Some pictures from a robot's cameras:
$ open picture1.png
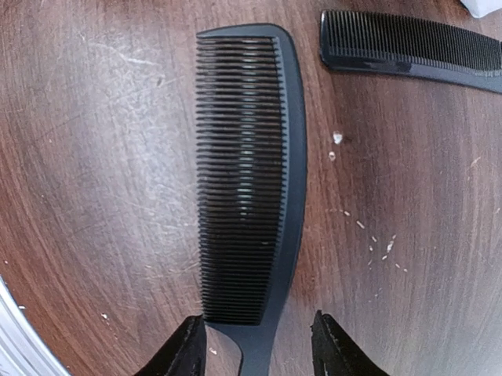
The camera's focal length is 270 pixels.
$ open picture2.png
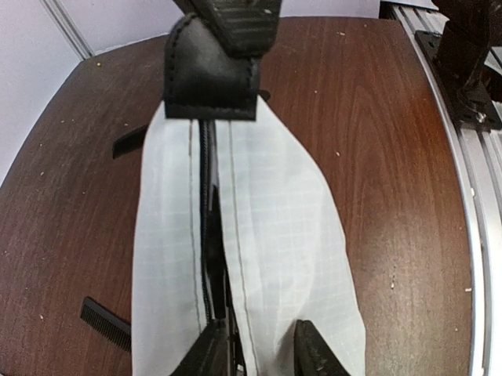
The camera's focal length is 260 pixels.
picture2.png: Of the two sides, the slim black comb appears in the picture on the left.
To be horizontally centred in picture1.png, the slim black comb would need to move left.
